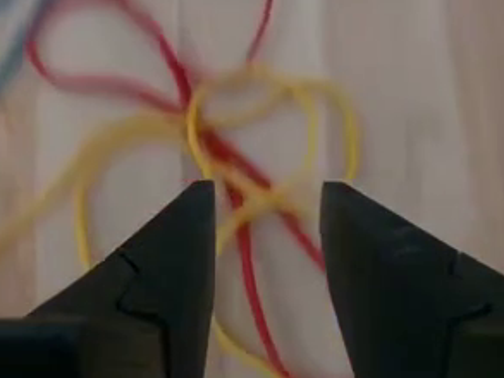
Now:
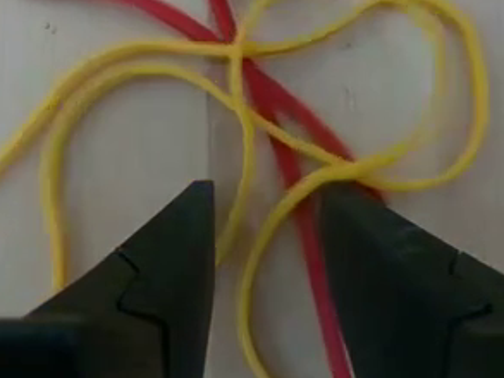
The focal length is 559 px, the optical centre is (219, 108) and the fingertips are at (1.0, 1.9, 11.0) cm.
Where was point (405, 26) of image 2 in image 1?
[304, 105]
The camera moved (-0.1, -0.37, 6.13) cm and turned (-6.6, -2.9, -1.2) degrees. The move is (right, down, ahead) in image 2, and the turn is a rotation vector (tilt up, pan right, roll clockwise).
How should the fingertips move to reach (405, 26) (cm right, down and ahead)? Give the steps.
Match in image 1: (304, 105)
Lens distortion: small
Without the rotation = (304, 105) rotated by (6.6, 2.9, 1.2) degrees = (335, 42)
Parallax in x = 335 - 405 = -70 px
Pixels from centre = 335 - 219 = 116 px
Depth = (focal length · move right - pixels from centre · move ahead) / parallax = (559 · (-0.1) - 116 · 6.13) / (-70) = (-55.9 - 711.08) / (-70) = -766.98 / (-70) = 11.0 cm
Right of the camera = (x - centre x) · depth / focal length = (405 - 219) · 11.0 / 559 = 3.7 cm
Down from the camera = (y - centre y) · depth / focal length = (26 - 108) · 11.0 / 559 = -1.6 cm
Offset = (right, down, depth) - fingertips = (3.7, -1.6, 11.0) - (1.0, 1.9, 11.0) = (2.7, -3.5, 0.0) cm
Between the fingers? no
